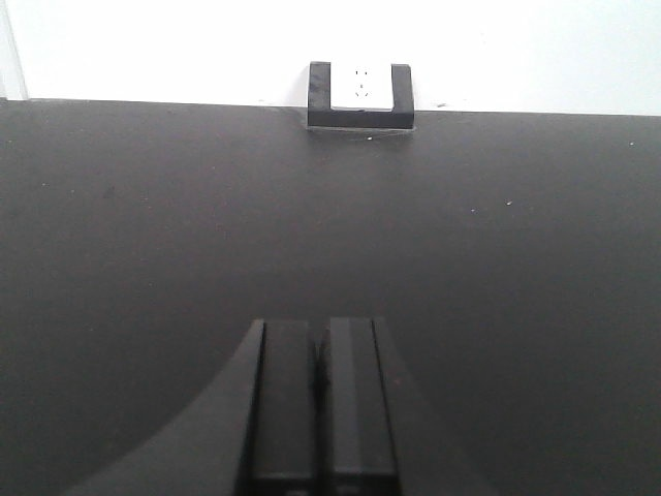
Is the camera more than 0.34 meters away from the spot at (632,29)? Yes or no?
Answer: Yes.
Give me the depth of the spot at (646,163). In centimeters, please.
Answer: 62 centimeters.
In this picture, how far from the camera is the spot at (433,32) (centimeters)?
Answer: 73 centimeters.
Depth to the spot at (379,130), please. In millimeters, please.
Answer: 704 millimeters.
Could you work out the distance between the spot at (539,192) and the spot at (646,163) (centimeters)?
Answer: 19 centimeters.
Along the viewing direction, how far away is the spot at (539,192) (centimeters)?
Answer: 54 centimeters.
